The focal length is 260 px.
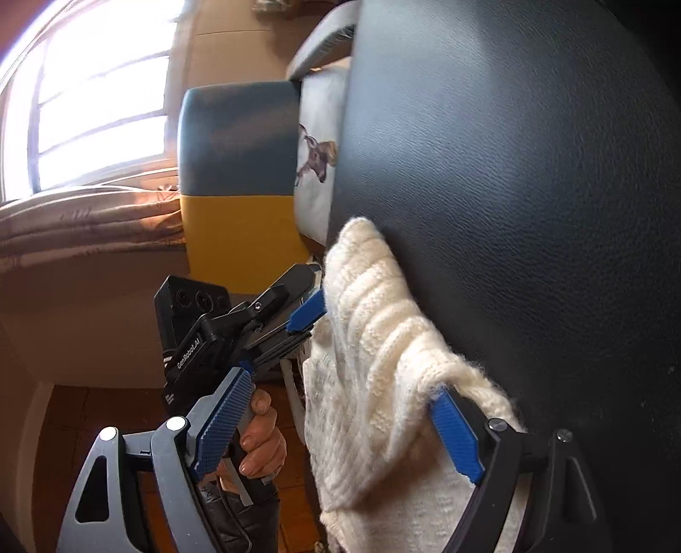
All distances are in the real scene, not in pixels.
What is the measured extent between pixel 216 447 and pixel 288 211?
80.1 centimetres

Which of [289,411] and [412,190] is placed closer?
[412,190]

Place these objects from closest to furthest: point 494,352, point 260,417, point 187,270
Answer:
point 494,352 → point 260,417 → point 187,270

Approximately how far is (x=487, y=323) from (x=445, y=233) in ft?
0.17

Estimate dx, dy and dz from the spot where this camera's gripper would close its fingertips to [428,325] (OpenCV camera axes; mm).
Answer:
(47, -21, 0)

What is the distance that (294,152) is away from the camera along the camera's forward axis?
68.9cm

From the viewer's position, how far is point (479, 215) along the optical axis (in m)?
0.10

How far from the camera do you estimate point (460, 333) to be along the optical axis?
4.72 inches

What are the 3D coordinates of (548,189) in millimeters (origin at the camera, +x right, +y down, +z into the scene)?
(77, -38, 65)

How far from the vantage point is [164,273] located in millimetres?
1062

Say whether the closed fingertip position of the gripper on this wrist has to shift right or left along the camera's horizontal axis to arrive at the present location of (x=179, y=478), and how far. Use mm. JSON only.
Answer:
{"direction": "left", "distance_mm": 42}

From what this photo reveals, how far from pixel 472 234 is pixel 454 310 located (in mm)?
40

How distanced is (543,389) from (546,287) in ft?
0.13

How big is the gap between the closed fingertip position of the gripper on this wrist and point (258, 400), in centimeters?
11.2

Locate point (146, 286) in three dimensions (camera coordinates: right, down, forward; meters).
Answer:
(-0.937, -0.041, 1.053)

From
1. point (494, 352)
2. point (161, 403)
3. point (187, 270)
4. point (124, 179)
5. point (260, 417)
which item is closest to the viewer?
point (494, 352)

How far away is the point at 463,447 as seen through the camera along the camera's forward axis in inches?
2.74

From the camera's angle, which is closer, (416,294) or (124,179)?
(416,294)

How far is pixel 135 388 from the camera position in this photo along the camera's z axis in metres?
1.36

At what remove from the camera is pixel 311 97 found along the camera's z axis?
49.3 centimetres

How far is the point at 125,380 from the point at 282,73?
6.509ft

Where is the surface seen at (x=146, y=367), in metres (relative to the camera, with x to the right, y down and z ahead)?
(-1.200, 0.458, 1.295)

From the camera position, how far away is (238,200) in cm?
76.1

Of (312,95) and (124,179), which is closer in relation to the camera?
(312,95)

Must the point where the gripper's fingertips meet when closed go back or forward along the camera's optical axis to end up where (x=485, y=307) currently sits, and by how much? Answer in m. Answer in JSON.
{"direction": "back", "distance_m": 0.026}

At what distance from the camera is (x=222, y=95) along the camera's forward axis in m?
0.56

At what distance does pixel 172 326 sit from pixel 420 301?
191 millimetres
